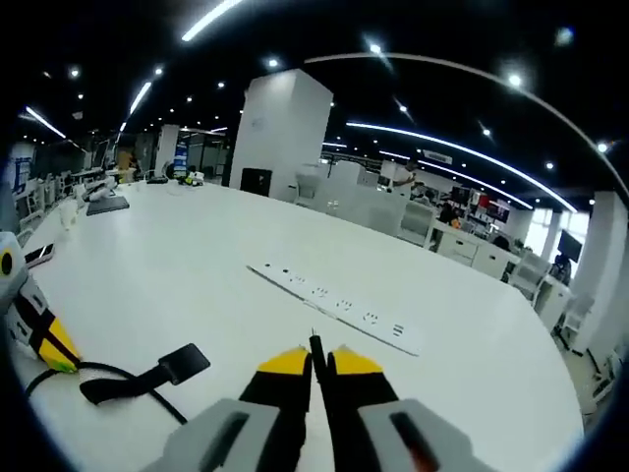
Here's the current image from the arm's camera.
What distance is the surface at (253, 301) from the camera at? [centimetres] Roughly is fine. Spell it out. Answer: Twenty-six centimetres
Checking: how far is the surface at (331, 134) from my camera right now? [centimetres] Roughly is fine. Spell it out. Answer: Five hundred three centimetres
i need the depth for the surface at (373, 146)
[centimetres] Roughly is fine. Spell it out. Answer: Four hundred eighty-seven centimetres
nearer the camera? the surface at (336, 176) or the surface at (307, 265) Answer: The surface at (307, 265)
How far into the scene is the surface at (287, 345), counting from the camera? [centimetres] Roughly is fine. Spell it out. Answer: Twenty centimetres
